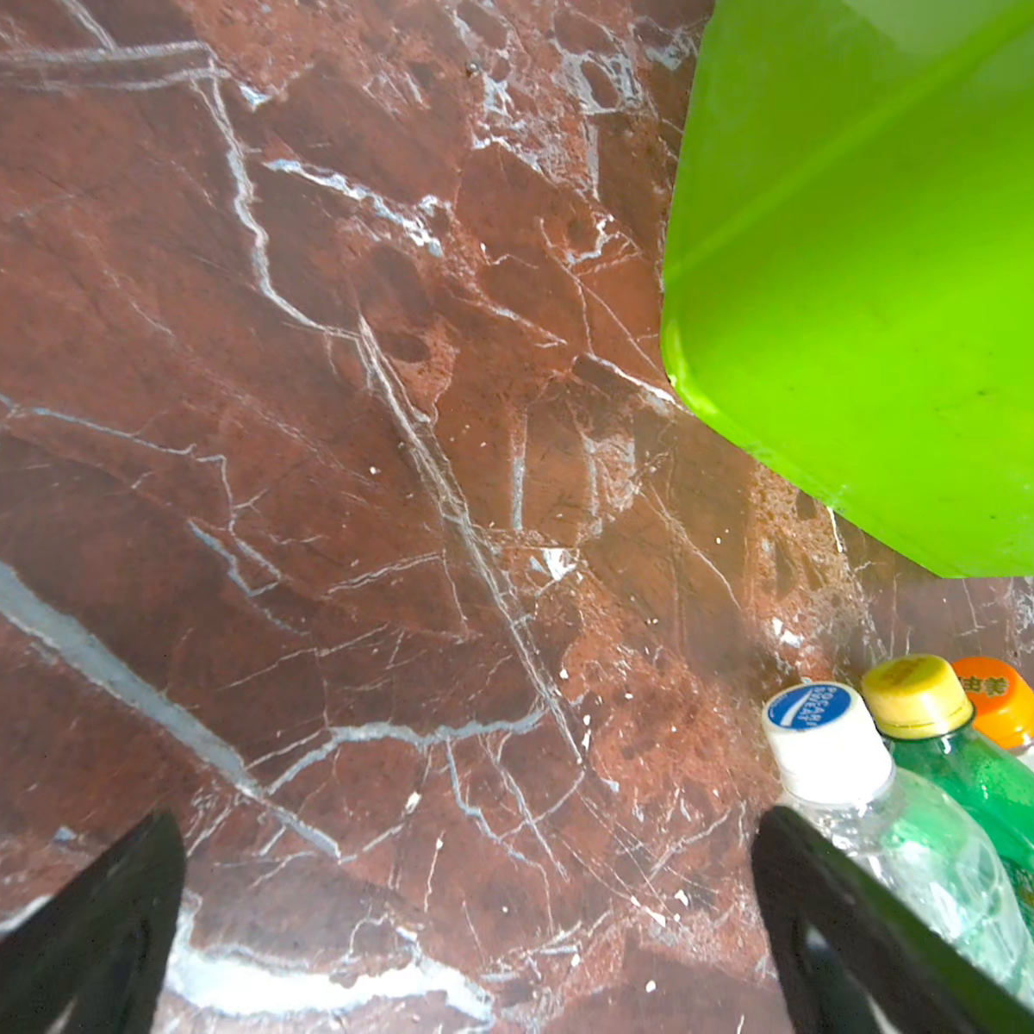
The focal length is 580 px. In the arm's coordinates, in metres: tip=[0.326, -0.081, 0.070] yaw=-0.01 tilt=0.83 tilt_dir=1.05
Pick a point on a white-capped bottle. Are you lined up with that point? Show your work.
White-capped bottle: at (877, 809)
Going straight down, the gripper lands at: (348, 785)
Gap right in the image ≈ 0.144 m
Gap up in the image ≈ -0.013 m
Image right, in the arm's axes = (cos(yaw), sin(yaw)) = (cos(-0.01), sin(-0.01)) = (1.000, -0.010)
Image up, in the arm's axes = (-sin(yaw), cos(yaw)) = (0.010, 1.000)
Move = gap right × image right + gap up × image up = 0.144 × (1.000, -0.010) + (-0.013) × (0.010, 1.000) = (0.144, -0.014) m
Target = tip + move = (0.326, -0.081) + (0.144, -0.014) = (0.470, -0.095) m
Length of the move = √(0.144² + (-0.014)²) = 0.145 m
Lined up (within 0.02 m)? 0.145 ≥ 0.02, so no
